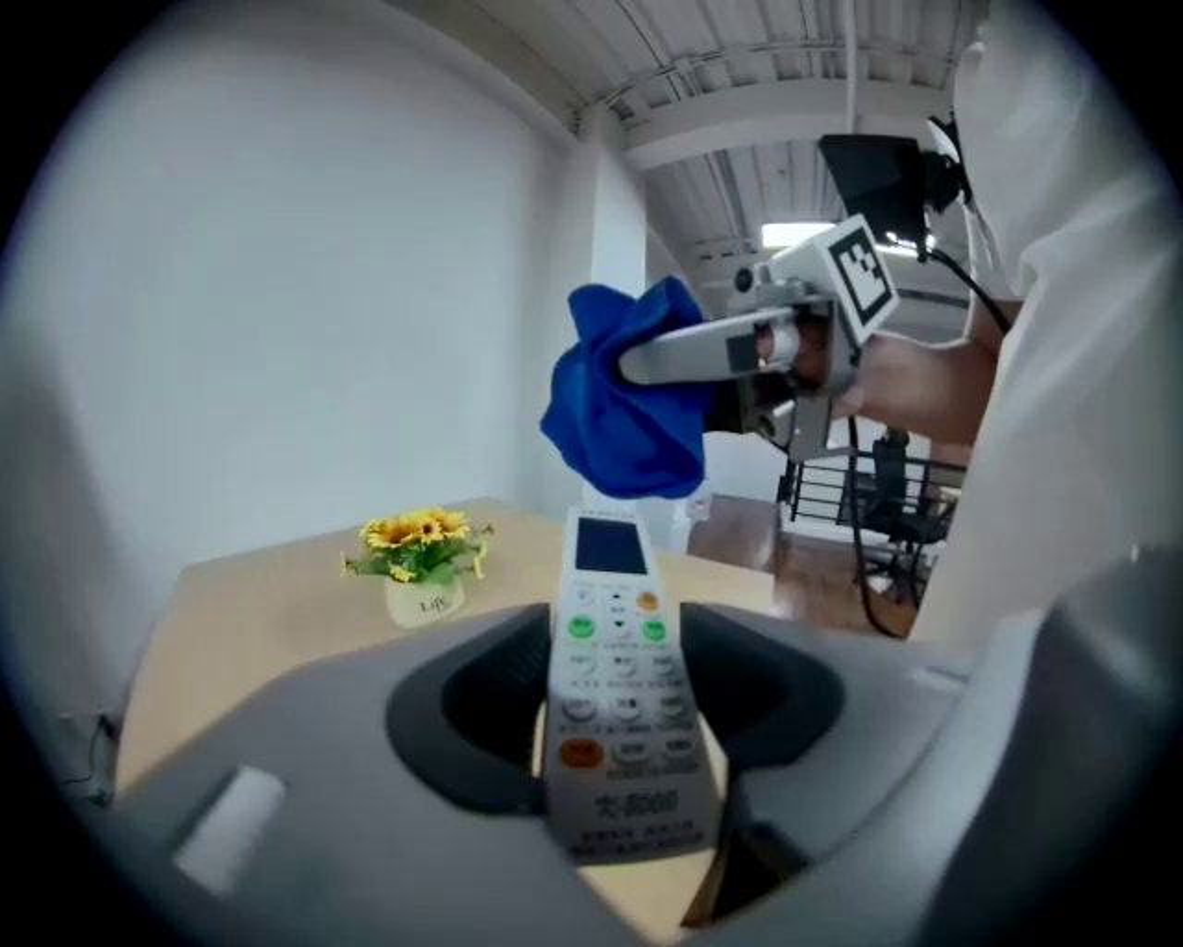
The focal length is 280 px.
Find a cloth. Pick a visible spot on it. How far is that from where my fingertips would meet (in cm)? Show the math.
Where the fingertips would meet: at (614, 599), depth ≈ 11.0 cm
Cloth: at (625, 409), depth ≈ 14.7 cm
Forward = object depth − fingertip depth = 14.7 − 11.0 = 3.7 cm
Right of the fingertips ≈ 0.8 cm
Down from the fingertips ≈ -8.7 cm
Straight-line distance = √(forward² + right² + down²) = √(3.7² + 0.8² + (-8.7)²) = 9.5 cm
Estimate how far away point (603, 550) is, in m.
0.134
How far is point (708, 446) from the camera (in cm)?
378.2
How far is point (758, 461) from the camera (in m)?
3.508
